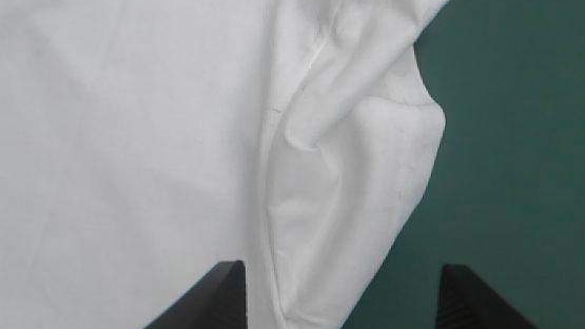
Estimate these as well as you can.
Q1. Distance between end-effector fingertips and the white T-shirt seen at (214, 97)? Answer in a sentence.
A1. The distance separating the white T-shirt from the fingertips is 20.0 cm.

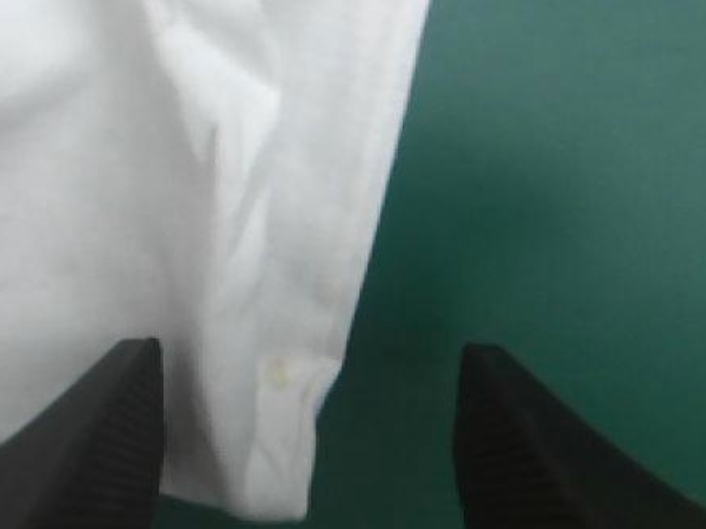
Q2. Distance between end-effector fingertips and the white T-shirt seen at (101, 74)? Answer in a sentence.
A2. The distance separating the white T-shirt from the fingertips is 6.0 cm.

